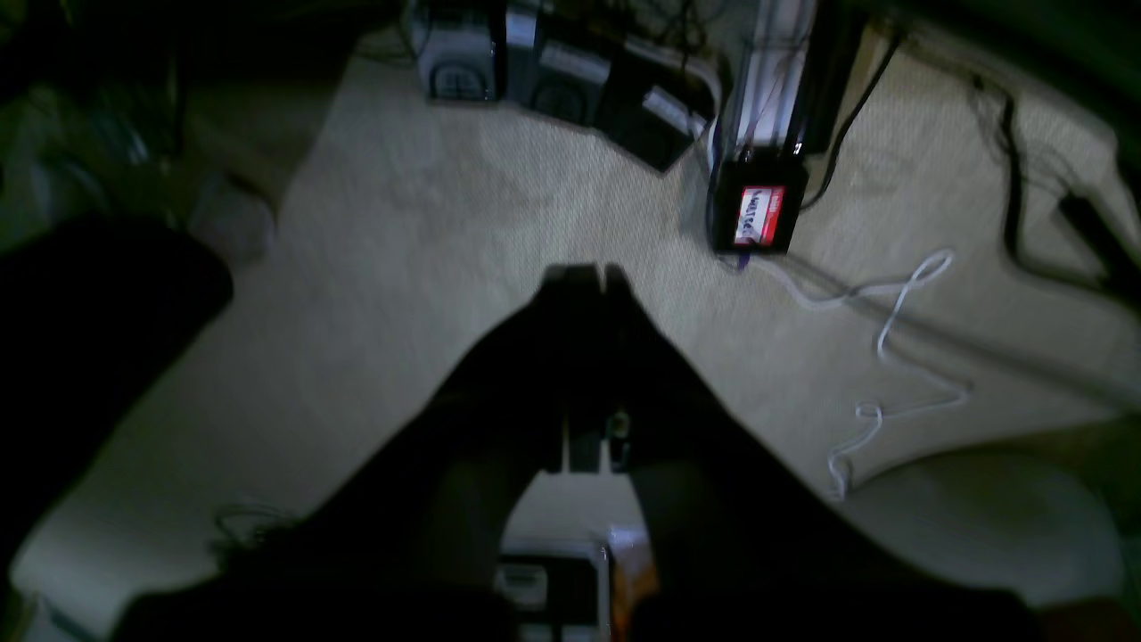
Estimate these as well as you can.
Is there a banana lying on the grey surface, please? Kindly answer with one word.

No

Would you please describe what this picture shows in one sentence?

A dim, wide-angle view looks down on a greyish surface with dark gripper fingers in the middle, several black box-like objects and cables near the top, and a loose thin white cord on the right.

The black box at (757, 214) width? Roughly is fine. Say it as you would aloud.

Eleven centimetres

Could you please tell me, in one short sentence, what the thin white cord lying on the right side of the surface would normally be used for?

A thin cord like that is normally used to connect or tie things together.

